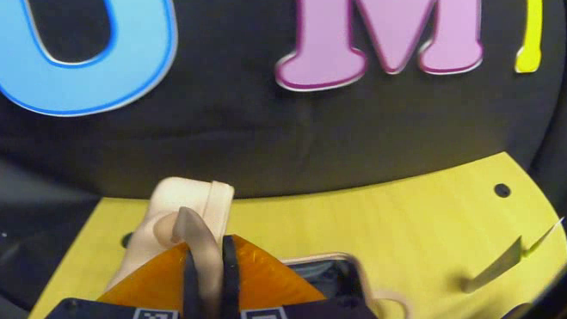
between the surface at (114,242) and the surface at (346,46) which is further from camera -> surface at (114,242)
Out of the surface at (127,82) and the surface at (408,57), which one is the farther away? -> surface at (408,57)
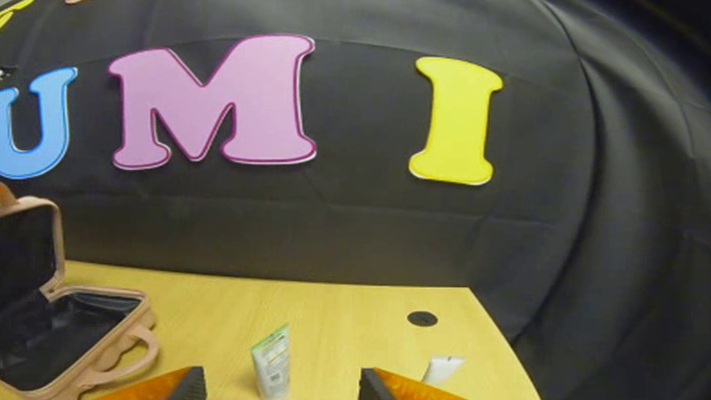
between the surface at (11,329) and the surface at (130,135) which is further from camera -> surface at (130,135)
